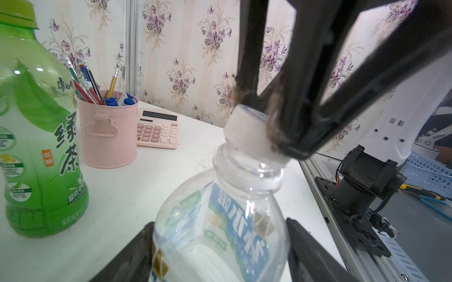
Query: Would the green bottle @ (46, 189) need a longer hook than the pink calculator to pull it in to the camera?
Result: no
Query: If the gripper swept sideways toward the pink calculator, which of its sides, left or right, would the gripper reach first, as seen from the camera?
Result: right
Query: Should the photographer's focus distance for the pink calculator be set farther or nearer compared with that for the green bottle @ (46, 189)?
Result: farther
